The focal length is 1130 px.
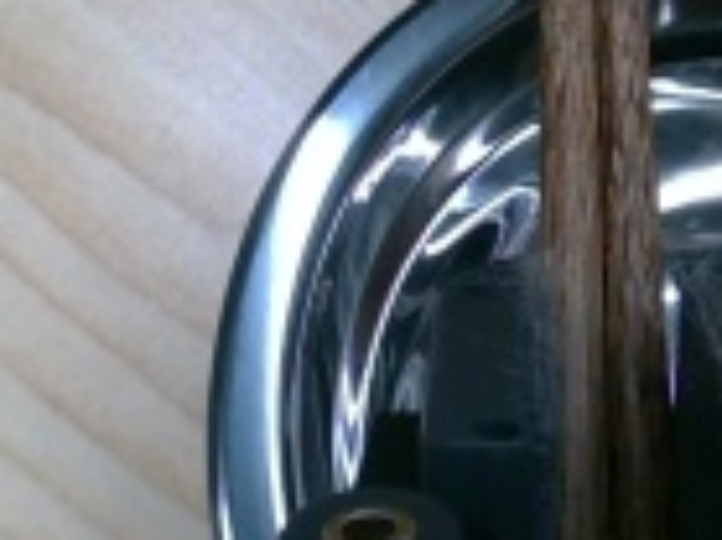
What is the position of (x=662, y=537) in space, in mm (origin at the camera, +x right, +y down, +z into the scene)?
(25, 23, 92)

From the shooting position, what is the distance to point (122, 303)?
0.17 metres

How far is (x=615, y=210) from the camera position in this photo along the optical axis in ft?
0.35

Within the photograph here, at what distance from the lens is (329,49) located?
18.8cm

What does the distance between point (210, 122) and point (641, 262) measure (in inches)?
3.73

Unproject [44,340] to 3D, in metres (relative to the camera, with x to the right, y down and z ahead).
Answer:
(-0.044, 0.010, 0.165)

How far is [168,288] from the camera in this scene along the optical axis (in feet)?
0.55

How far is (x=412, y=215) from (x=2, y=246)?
0.07 metres

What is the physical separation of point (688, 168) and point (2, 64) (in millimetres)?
106

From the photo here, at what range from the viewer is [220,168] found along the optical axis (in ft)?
0.58

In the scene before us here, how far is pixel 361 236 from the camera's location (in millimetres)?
121

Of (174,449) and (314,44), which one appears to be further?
(314,44)

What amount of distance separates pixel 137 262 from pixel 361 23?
0.181 feet

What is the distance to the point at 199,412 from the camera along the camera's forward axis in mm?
161

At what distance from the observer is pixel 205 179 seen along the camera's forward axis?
0.579ft

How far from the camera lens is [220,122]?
18.1 centimetres

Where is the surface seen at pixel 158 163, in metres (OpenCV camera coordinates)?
(-0.030, -0.016, 0.177)

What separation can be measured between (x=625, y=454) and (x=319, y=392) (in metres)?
0.03

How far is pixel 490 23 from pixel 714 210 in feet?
0.17
